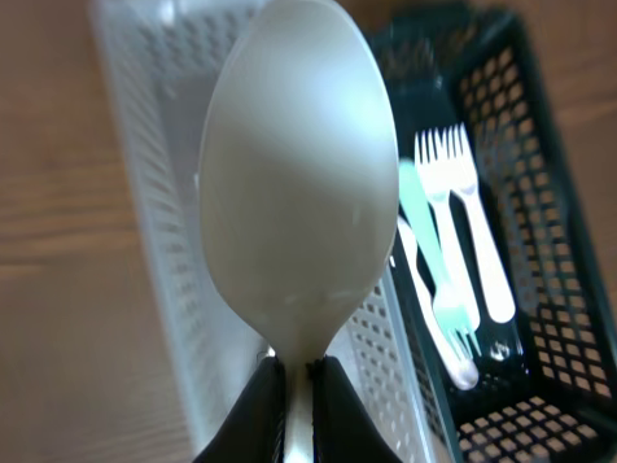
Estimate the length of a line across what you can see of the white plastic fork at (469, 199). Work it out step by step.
Real span ≈ 15.7 cm
Opposite edges: (450, 132), (505, 322)
Span in pixels = √((505 − 450)² + (322 − 132)²) = 198 px
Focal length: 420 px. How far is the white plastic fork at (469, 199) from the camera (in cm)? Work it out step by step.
Distance = focal length × real span / span in pixels = 420 × 15.7 / 198 = 33.3 cm
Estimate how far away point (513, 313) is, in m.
0.332
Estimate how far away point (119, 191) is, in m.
0.306
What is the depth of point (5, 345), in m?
0.291
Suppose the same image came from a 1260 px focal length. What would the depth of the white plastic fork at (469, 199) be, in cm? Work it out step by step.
Distance = focal length × real span / span in pixels = 1260 × 15.7 / 198 = 99.9 cm
